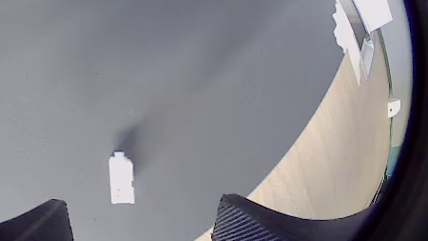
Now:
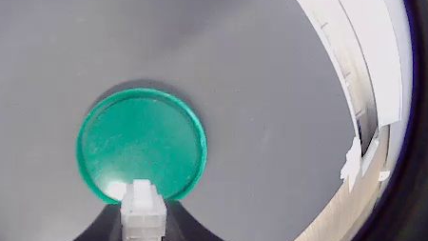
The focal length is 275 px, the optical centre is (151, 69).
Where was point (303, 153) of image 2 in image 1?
out of view
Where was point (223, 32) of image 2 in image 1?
out of view
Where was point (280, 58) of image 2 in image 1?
out of view
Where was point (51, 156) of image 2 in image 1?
out of view
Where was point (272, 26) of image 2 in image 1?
out of view
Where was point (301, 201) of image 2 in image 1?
[296, 40]
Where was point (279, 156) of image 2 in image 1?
out of view
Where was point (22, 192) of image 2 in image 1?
out of view
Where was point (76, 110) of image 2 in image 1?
out of view
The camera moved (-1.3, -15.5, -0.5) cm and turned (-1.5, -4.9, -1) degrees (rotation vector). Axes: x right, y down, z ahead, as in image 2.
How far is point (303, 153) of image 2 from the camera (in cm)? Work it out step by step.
Match in image 1: out of view, so can't triangulate
Estimated depth ≈ 18.3 cm
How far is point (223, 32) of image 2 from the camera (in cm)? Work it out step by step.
Match in image 1: out of view, so can't triangulate
Estimated depth ≈ 18.6 cm
